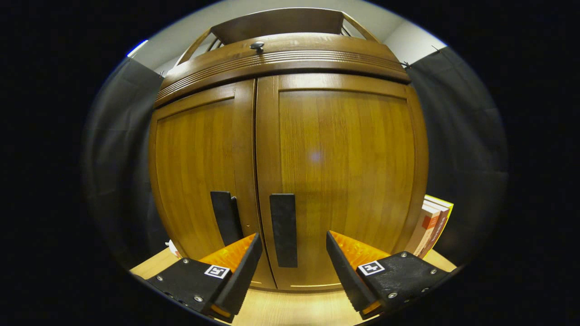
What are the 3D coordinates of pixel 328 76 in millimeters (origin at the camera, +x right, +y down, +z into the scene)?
(57, -155, 176)

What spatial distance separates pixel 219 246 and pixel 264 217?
5.98 inches

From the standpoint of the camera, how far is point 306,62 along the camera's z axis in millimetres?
174

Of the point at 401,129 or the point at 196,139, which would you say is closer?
the point at 401,129

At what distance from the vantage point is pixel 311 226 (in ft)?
0.68

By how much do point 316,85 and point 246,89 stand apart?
0.356 ft

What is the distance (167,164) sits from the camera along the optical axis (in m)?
0.22

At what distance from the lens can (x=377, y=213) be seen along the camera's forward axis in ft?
0.64

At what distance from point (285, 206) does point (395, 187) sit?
17.7 centimetres

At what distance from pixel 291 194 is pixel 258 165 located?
2.68 inches

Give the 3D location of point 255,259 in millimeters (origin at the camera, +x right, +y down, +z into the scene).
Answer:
(-36, 108, 115)

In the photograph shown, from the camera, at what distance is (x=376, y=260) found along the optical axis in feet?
0.22

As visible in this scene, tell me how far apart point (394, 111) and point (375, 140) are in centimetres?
7.2

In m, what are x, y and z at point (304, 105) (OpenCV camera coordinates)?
(0.019, -0.098, 0.188)

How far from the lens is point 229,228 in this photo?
0.18 metres

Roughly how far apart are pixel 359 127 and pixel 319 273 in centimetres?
33.0

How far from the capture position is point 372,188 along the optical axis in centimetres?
19.1

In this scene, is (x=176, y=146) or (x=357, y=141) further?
(x=176, y=146)

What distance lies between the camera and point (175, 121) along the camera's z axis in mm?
211

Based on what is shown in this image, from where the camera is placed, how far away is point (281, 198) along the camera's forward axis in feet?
0.59
